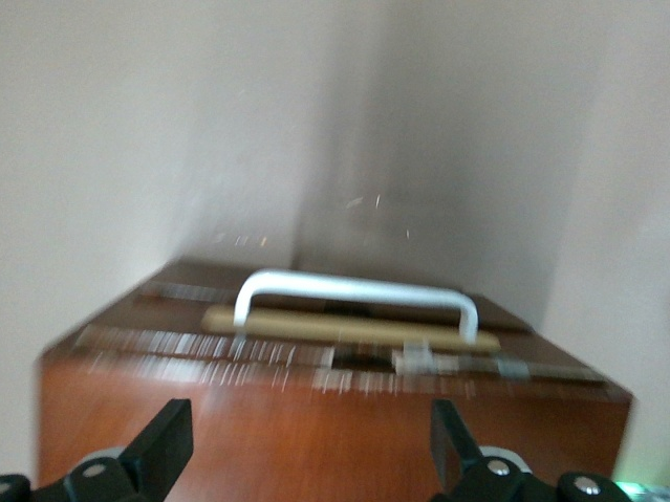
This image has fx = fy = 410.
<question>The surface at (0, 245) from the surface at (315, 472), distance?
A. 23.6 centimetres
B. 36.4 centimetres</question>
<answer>B</answer>
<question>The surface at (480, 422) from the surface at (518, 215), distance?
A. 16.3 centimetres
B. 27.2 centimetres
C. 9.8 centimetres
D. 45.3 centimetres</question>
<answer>B</answer>
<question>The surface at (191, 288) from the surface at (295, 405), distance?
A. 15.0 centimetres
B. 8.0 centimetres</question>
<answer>A</answer>
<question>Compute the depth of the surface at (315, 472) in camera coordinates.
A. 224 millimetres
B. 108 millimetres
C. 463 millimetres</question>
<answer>A</answer>
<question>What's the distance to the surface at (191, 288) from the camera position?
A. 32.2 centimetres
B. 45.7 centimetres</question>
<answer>A</answer>
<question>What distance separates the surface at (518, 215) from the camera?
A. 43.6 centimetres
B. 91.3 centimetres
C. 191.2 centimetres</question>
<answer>A</answer>
